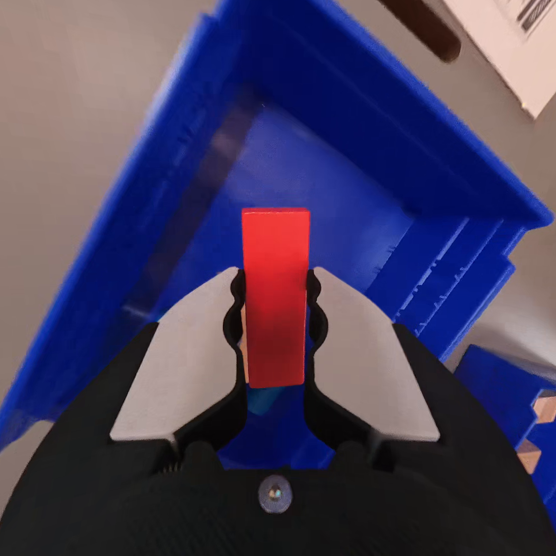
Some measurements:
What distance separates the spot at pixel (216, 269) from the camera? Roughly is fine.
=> ~25 cm
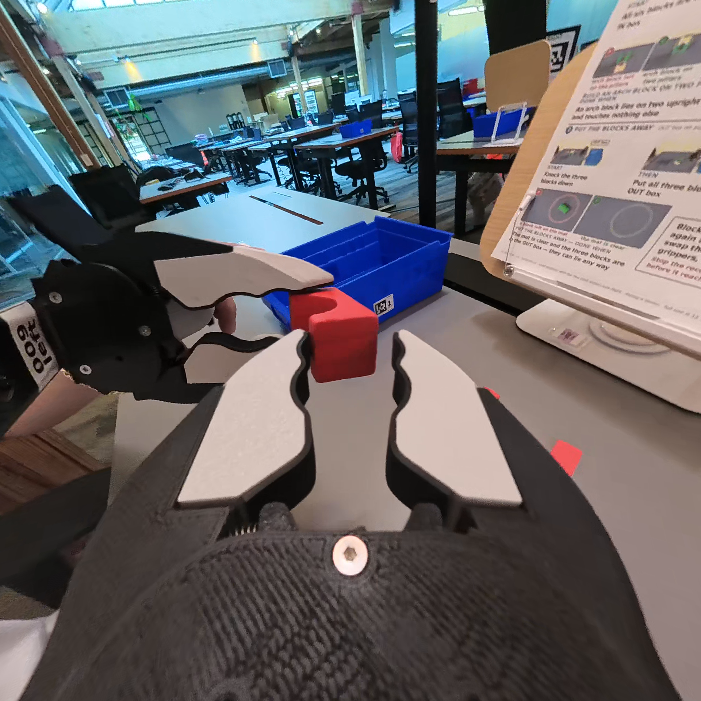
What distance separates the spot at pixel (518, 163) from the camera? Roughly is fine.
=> ~36 cm
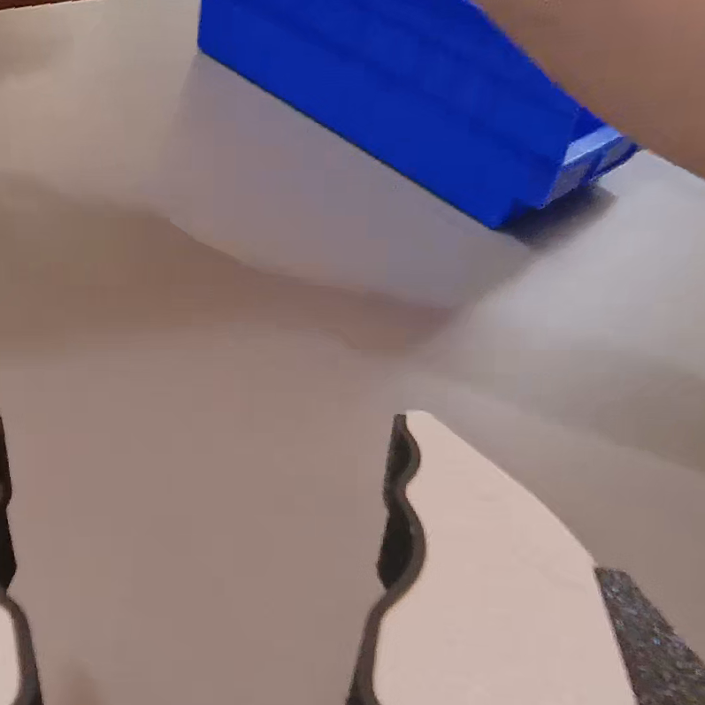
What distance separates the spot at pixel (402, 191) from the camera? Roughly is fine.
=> ~49 cm
